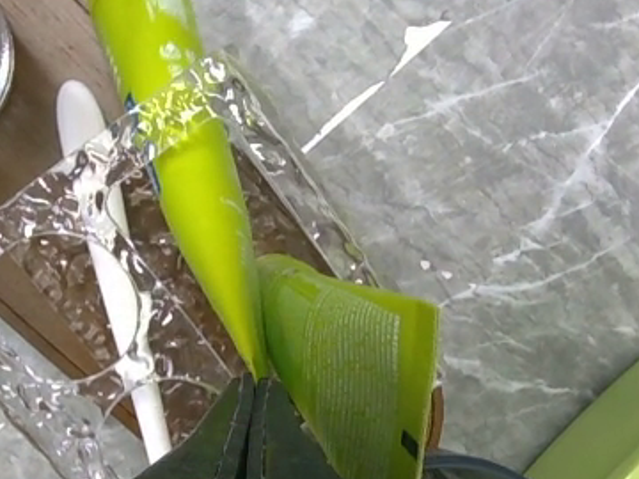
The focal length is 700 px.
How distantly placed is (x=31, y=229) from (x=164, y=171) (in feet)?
0.113

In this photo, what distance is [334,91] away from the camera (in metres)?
0.284

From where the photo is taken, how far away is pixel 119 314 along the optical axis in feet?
0.545

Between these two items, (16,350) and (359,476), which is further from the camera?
(16,350)

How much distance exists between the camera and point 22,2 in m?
0.233

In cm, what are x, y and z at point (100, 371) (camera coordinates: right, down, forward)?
(-5.4, 3.3, 16.8)

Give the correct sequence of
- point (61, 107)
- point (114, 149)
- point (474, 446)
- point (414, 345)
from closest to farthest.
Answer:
point (414, 345) < point (114, 149) < point (61, 107) < point (474, 446)

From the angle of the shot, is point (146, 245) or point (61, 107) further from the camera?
point (61, 107)

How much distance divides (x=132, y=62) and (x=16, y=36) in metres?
0.081

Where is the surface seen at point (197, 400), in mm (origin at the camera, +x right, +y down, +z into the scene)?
(-31, 41, 173)

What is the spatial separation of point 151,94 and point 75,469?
9.3 cm

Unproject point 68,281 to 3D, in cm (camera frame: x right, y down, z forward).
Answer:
(-6.0, 1.0, 16.4)

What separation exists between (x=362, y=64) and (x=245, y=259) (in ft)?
0.492

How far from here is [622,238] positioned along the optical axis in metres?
0.316

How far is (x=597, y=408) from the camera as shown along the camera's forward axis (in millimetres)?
300

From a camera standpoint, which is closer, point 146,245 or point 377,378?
point 377,378

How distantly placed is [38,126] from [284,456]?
181mm

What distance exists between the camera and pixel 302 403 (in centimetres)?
13.9

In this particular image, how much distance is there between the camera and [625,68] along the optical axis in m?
0.311

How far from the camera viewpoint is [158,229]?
0.169 meters

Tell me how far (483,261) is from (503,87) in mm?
72

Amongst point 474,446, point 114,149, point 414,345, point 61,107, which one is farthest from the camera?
point 474,446

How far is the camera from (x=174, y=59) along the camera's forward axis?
7.05 inches
